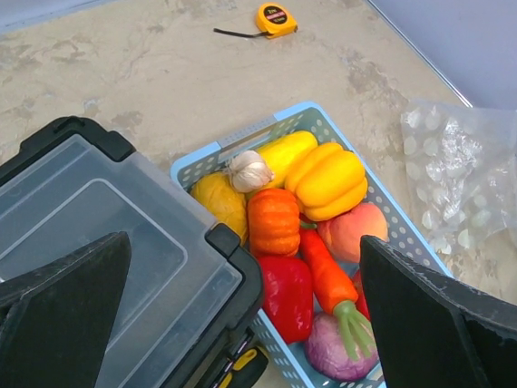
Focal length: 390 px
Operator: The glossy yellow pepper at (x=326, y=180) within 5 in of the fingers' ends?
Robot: No.
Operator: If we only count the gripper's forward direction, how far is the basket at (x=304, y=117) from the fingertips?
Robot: 12.0 in.
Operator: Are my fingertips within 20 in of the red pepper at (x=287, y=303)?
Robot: Yes.
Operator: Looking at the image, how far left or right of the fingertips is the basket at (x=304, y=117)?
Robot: Right 2.3 in.
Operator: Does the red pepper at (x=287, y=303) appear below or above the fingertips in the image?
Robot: Below.
